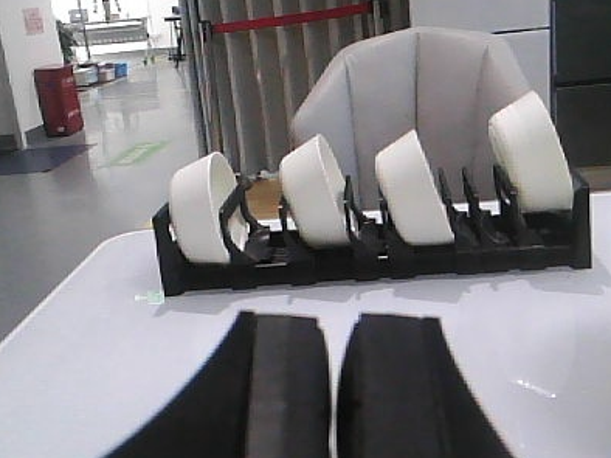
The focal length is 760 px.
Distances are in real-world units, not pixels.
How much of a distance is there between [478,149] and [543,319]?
0.904m

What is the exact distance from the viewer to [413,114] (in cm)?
154.2

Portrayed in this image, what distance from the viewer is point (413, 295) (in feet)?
2.210

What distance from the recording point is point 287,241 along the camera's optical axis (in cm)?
76.1

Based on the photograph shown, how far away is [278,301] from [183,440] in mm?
615

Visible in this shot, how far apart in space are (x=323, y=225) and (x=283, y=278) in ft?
0.207

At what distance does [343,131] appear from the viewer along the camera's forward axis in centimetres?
153.1

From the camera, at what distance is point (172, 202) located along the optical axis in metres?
0.729

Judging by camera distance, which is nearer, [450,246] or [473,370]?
[473,370]

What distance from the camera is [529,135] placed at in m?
0.684

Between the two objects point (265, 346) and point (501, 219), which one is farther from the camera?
point (501, 219)

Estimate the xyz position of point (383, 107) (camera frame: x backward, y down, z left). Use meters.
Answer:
(-1.539, -0.247, -0.160)

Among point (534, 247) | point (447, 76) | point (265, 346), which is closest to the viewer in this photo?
point (265, 346)

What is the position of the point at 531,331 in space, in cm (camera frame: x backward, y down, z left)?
(-58.5, 7.9, -17.4)

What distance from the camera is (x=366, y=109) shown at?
1.540 metres

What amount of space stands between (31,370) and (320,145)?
1.079 ft

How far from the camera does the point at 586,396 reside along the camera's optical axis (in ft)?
1.615

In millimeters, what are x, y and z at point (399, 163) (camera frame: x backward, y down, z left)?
(-703, -61, -87)

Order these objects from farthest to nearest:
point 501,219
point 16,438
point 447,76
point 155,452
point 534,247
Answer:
point 447,76, point 501,219, point 534,247, point 16,438, point 155,452

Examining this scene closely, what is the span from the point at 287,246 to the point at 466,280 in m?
0.178

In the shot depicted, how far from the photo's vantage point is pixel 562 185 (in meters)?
0.680

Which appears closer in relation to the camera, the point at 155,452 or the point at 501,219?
the point at 155,452

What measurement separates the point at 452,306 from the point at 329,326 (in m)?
0.106
